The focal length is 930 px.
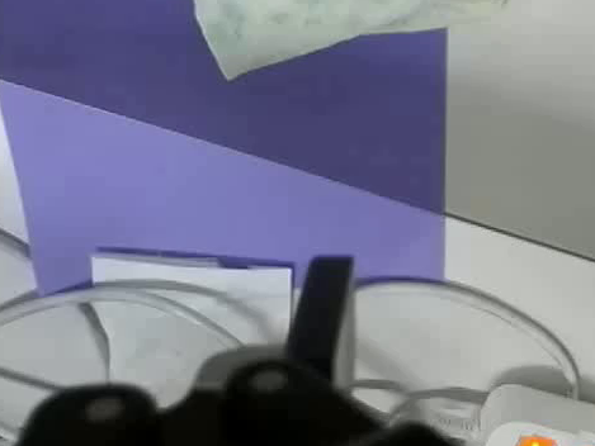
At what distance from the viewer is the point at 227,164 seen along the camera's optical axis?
1.869ft

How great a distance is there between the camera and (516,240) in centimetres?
57.6

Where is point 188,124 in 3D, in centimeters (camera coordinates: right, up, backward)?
(-6.2, 5.8, -55.9)

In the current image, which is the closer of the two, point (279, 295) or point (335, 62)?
point (335, 62)

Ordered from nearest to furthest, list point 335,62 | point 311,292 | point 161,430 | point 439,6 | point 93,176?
point 161,430 → point 311,292 → point 439,6 → point 335,62 → point 93,176

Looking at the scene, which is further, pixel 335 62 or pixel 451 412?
pixel 451 412

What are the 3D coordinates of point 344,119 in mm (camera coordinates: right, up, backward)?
(28, 61, -546)

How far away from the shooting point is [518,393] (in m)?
0.621

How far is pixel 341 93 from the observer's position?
538 mm

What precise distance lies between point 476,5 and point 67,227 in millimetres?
289

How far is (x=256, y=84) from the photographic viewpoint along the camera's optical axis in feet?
1.774

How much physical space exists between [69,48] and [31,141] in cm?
6.7

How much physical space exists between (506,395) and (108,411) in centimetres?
54.2

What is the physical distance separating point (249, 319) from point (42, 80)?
0.195 m

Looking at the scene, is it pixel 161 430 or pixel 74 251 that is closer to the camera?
pixel 161 430

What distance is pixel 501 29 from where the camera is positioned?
0.505 m

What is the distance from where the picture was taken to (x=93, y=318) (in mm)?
640

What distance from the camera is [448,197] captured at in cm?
56.6

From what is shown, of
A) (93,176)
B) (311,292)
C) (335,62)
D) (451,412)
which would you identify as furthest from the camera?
(451,412)

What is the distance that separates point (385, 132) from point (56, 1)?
19.5 cm

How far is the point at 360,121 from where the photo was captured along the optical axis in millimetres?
546

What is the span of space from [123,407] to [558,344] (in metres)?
0.541

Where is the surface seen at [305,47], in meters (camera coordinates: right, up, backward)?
(0.005, 0.092, -0.488)
